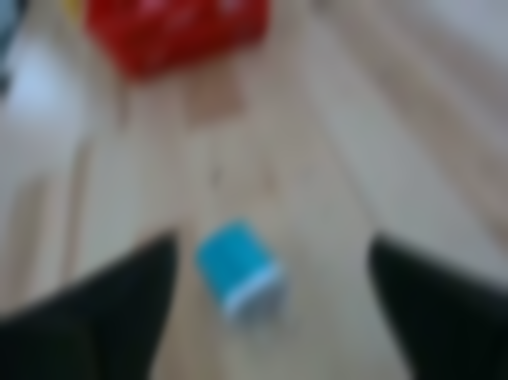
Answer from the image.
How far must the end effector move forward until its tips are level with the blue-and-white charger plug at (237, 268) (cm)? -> Roughly 2.7 centimeters.
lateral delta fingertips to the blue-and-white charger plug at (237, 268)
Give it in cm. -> 1.3 centimeters to the left.
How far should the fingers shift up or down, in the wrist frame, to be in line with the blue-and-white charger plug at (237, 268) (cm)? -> 2.4 centimeters down.
